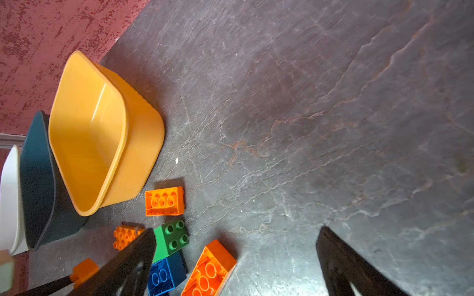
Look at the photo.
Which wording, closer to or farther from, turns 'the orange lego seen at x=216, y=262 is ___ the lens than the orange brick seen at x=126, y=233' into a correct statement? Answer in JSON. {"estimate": "closer to"}
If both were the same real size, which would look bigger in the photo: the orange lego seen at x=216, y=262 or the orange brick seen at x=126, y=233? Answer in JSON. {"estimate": "the orange lego"}
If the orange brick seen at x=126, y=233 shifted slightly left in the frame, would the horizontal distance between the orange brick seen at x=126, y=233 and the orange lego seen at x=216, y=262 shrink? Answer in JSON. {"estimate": "no"}
